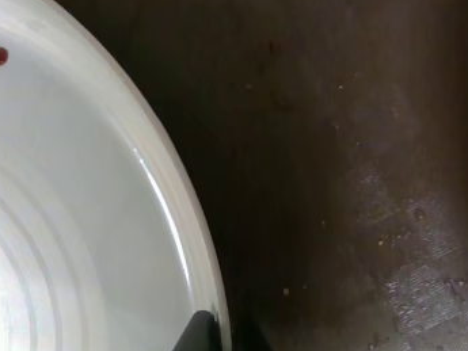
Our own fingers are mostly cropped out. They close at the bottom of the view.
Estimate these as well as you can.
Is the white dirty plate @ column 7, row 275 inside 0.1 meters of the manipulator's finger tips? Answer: yes
